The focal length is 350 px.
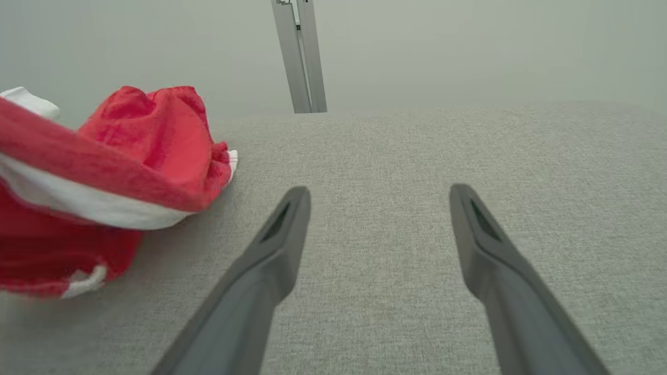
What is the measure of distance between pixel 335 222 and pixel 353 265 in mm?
43

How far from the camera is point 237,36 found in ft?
2.323

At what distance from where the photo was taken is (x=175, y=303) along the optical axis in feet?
0.754

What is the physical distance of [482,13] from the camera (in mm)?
623

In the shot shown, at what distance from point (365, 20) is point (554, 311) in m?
0.693

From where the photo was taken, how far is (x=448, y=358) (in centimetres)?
18.2

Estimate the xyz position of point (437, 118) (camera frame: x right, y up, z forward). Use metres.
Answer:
(0.128, 0.085, 0.415)

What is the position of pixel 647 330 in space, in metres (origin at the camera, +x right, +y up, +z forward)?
(0.172, -0.080, 0.175)

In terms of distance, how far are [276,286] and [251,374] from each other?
2.0cm

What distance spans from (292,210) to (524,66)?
0.742 m

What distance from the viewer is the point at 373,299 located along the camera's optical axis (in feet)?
0.699

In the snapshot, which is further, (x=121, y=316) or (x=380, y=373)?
(x=121, y=316)

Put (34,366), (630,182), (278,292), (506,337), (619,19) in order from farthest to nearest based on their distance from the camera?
(619,19), (630,182), (34,366), (278,292), (506,337)

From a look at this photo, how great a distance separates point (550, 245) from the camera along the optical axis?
228 mm

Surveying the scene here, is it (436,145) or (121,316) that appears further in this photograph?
(436,145)

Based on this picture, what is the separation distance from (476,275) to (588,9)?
76.8 cm

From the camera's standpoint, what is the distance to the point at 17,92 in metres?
0.512

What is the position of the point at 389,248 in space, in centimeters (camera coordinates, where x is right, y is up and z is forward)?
(3.9, -4.3, 24.2)

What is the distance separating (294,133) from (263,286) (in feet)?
1.121

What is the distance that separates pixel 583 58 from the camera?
25.30 inches

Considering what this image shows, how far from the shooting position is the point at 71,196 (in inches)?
6.83

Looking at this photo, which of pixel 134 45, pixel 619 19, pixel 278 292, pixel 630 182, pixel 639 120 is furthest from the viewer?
pixel 134 45

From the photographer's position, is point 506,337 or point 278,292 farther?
point 278,292
